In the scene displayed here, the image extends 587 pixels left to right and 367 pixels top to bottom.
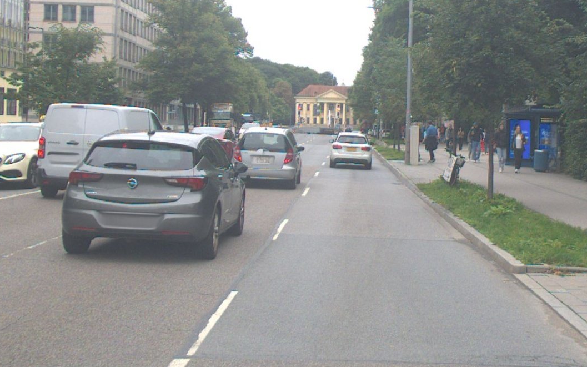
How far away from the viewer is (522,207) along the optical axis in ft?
57.3

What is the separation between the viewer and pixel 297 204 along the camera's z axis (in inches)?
740

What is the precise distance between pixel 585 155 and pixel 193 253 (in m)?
21.7

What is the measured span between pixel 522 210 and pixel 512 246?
5.60 m

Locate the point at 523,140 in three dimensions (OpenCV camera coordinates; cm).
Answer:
(862, -152, 3304)

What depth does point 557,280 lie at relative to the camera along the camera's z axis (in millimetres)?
9594

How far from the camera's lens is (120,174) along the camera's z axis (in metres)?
9.83

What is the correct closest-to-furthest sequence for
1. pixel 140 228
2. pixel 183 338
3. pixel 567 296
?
pixel 183 338 < pixel 567 296 < pixel 140 228

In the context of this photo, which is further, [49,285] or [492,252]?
[492,252]

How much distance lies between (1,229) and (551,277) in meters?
7.63

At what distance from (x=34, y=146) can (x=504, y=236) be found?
937 centimetres

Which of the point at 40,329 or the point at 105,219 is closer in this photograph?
the point at 40,329

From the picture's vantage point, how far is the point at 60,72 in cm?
5370

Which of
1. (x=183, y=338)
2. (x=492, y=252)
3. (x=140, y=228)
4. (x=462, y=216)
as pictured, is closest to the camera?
(x=183, y=338)

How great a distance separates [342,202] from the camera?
1976 cm

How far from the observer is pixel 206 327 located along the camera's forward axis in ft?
23.5

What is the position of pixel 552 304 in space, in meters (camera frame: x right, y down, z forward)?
(2.46, 1.10, 8.40)

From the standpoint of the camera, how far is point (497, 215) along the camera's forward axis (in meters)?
16.1

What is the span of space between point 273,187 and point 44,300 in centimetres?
1580

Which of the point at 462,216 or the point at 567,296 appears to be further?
the point at 462,216

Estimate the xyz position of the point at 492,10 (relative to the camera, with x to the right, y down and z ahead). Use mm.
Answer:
(4065, -3364, 17910)

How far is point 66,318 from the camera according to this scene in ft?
24.3

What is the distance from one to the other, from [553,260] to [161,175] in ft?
15.4
